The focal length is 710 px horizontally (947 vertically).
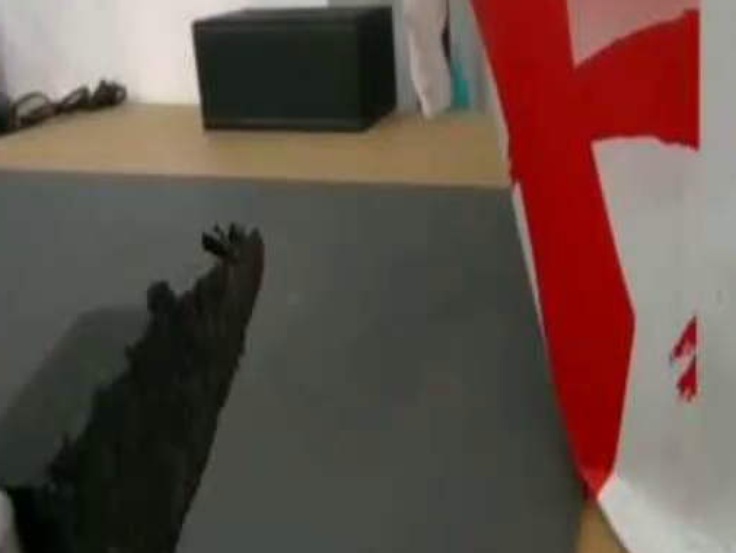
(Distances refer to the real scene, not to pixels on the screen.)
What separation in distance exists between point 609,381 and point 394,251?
0.330m

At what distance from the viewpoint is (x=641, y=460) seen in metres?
0.233

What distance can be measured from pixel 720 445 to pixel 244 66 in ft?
2.282

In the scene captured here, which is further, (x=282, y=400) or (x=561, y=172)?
(x=282, y=400)

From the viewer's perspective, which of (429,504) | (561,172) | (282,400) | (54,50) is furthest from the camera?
(54,50)

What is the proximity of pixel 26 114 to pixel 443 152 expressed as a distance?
55.6 centimetres

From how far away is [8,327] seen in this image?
1.728 ft

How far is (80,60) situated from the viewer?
1.080 metres

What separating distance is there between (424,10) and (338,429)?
0.566 ft

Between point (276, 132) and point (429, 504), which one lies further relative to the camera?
point (276, 132)

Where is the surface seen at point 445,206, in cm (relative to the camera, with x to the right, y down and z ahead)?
(7.0, -4.6, 62.5)

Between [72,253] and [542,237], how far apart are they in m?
0.474

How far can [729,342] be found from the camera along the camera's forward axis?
21.2 cm

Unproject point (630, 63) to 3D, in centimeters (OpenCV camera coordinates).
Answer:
(8.2, -5.0, 21.1)

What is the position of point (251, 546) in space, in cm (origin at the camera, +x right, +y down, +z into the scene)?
(-4.8, 8.8, 32.4)

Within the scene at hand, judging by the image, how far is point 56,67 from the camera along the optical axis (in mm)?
1100

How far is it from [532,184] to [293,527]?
165mm

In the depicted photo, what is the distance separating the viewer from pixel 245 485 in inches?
14.19

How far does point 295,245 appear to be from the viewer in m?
0.582

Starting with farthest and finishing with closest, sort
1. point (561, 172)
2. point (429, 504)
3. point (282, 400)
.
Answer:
point (282, 400)
point (429, 504)
point (561, 172)

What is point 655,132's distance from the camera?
8.29 inches

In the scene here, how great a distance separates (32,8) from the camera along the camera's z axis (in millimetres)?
1090
